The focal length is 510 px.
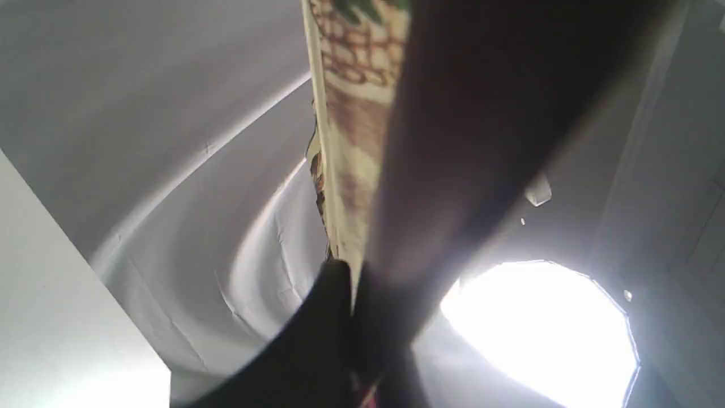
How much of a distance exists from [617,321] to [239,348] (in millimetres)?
1757

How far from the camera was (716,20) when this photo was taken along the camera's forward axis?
2.357m

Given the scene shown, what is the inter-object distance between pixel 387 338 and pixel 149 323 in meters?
1.802

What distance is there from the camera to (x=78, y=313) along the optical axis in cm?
56.3

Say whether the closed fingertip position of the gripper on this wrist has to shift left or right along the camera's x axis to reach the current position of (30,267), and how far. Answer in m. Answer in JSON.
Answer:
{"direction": "left", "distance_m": 0.314}

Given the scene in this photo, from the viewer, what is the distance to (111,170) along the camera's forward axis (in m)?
1.282

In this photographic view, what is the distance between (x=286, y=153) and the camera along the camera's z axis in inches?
59.62

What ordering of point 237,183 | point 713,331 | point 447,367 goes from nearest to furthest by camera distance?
point 447,367 → point 237,183 → point 713,331

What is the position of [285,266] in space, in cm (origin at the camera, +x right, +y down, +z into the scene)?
(-25.7, 33.5, 185.7)

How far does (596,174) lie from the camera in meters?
3.312

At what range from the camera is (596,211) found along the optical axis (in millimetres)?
3379

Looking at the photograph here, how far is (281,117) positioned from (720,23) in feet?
7.088

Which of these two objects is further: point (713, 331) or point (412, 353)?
point (713, 331)

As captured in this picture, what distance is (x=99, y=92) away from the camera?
1151mm

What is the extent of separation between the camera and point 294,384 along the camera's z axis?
0.067 metres

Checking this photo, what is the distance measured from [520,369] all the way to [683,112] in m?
1.542

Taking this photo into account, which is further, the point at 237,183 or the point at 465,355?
the point at 237,183

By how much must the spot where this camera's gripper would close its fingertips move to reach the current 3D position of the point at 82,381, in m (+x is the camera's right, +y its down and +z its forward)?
(-0.288, 0.188, 0.416)

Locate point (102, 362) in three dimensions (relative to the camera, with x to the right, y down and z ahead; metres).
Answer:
(-0.290, 0.216, 0.588)

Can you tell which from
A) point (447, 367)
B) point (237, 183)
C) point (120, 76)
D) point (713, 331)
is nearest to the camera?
point (447, 367)

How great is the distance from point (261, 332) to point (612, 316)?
1656 millimetres

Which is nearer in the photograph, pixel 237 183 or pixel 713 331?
pixel 237 183

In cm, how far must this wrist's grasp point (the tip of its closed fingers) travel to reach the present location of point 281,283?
185.4

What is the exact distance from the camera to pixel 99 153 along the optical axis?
1241mm

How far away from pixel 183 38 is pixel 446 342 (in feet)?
3.941

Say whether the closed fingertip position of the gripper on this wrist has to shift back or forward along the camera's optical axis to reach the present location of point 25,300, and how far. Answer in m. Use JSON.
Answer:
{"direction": "forward", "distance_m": 0.352}

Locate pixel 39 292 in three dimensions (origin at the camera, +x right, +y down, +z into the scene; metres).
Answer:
(-0.307, 0.114, 0.499)
